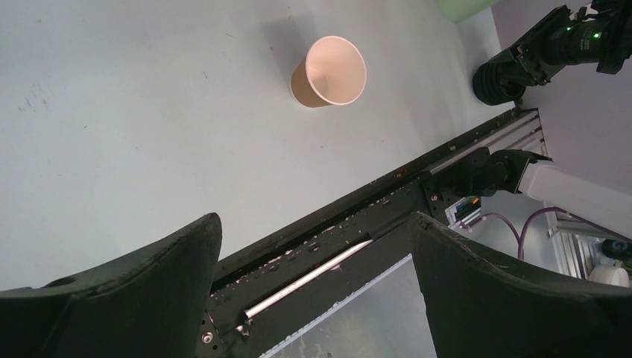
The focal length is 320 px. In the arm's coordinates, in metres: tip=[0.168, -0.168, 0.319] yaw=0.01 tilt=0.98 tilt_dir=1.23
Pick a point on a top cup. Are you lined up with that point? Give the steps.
Top cup: at (328, 83)
Spot straight below the gripper: (211, 196)
Offset right in the image ≈ 0.172 m
Offset up in the image ≈ 0.170 m
Image right, in the arm's axes = (cos(yaw), sin(yaw)) = (cos(0.01), sin(0.01)) = (1.000, 0.010)
Image up, in the arm's axes = (-sin(yaw), cos(yaw)) = (-0.010, 1.000)
Move = offset right × image right + offset up × image up = 0.172 × (1.000, 0.010) + 0.170 × (-0.010, 1.000) = (0.170, 0.172) m
New position = tip + move = (0.168, -0.168) + (0.170, 0.172) = (0.338, 0.004) m
Distance to move = √(0.170² + 0.172²) = 0.242 m
Lined up (within 0.02 m)? 0.242 ≥ 0.02, so no
